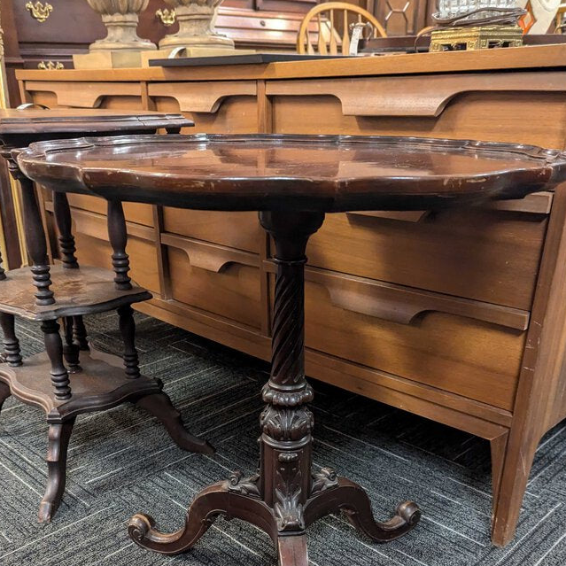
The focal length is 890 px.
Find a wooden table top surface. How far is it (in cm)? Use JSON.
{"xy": [295, 171], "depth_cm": 100.3}
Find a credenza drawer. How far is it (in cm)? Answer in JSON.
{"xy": [431, 105], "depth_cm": 130.4}
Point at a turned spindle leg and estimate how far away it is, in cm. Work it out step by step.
Location: (34, 235)
Endpoints: (10, 153), (48, 304)
Size in pixels = sqrt((48 - 10)^2 + (304 - 153)^2) = 156 px
Physical size: about 25.6 cm
Distance = focal length * physical size / size in pixels = 890 * 25.6 / 156 = 146.1 cm
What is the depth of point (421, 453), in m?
1.720
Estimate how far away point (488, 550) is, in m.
1.428
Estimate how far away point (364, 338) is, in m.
1.534
